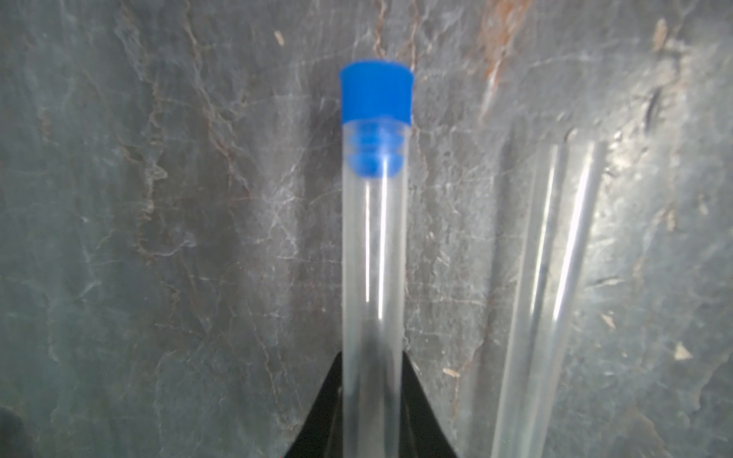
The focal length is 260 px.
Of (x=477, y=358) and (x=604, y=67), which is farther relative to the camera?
(x=477, y=358)

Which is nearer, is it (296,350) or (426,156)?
(426,156)

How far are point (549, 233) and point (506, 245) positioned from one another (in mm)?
13

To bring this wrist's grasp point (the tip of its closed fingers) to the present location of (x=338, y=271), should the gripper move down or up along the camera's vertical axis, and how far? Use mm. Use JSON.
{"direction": "up", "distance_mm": 34}

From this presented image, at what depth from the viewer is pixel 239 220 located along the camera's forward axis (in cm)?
9.2

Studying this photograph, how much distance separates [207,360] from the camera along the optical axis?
0.108 metres

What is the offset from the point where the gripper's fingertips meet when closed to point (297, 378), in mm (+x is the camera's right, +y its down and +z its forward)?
(-30, 9, 8)

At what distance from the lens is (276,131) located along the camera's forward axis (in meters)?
0.084

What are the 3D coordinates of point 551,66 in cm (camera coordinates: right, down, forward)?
(4.9, -4.0, 7.0)

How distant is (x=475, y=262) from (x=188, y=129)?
0.106m

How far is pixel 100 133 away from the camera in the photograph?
0.093 meters

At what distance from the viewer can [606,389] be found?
3.41 inches

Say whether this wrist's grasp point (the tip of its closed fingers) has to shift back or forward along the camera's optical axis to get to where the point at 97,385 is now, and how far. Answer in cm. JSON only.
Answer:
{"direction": "forward", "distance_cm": 2.5}

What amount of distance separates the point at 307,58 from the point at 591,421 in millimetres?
149

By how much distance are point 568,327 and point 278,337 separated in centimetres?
10.3

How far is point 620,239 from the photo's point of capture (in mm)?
76

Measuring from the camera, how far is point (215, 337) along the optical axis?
4.13 inches

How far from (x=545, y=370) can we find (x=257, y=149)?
4.78 inches

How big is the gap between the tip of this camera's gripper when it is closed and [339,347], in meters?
0.014

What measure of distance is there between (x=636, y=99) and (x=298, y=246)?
10.7cm

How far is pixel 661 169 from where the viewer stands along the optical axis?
0.071m

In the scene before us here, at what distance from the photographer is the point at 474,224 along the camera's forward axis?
0.081 metres

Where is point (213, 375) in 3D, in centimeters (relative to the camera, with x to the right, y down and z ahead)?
(-6.7, 6.2, 10.9)

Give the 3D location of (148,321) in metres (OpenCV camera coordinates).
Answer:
(-0.094, 0.040, 0.108)
